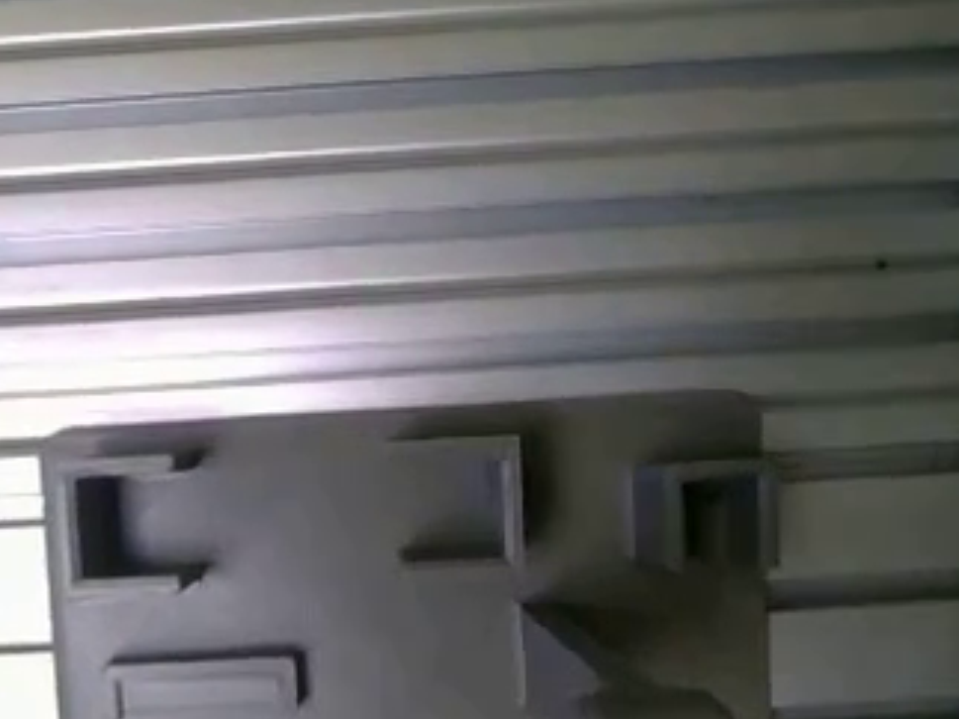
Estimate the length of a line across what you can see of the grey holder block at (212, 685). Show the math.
Real span ≈ 5.7 cm
Endpoints: (111, 691), (301, 681)
Apparent span = √((301 - 111)² + (691 - 681)²) = 190 px
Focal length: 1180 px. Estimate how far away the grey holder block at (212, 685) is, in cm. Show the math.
Distance from the camera = focal length · real span / apparent span = 1180 · 5.7 / 190 = 35.4 cm
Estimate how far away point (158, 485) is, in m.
0.355
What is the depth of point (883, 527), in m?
0.356
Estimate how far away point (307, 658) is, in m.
0.356
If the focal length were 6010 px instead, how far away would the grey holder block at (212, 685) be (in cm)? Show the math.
Distance from the camera = focal length · real span / apparent span = 6010 · 5.7 / 190 = 180.3 cm
